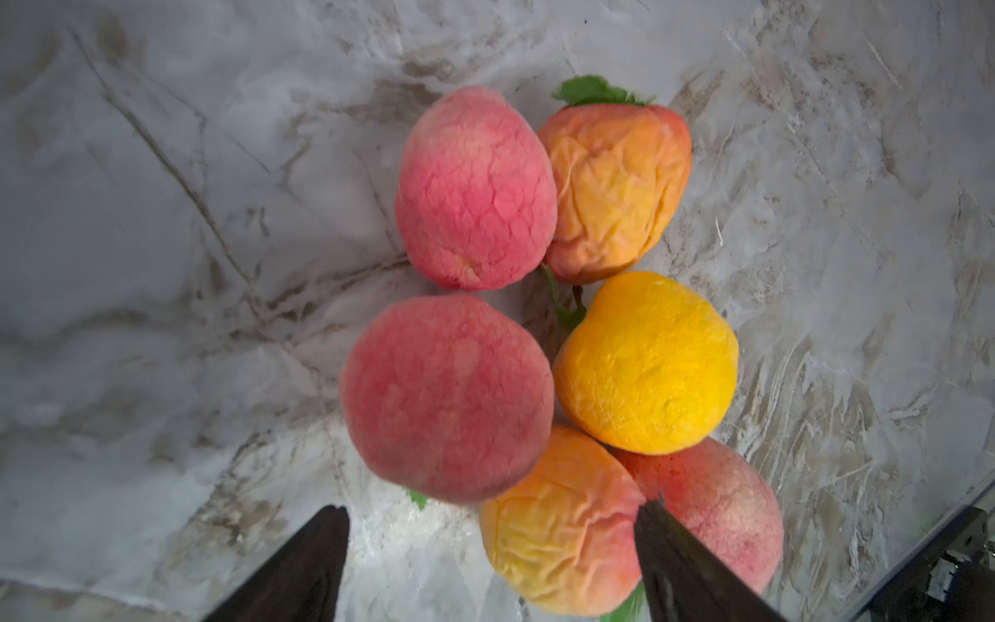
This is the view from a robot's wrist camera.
Which side of the speckled pink peach at column 474, row 206, left or right as the camera sees it, would you poke so that it slides closer to the round pink-blushed peach at column 720, row 497?
Answer:
Left
If the photo is cropped starting at the upper edge, would the speckled pink peach at column 474, row 206 be removed before the round pink-blushed peach at column 720, row 497?
Answer:
Yes
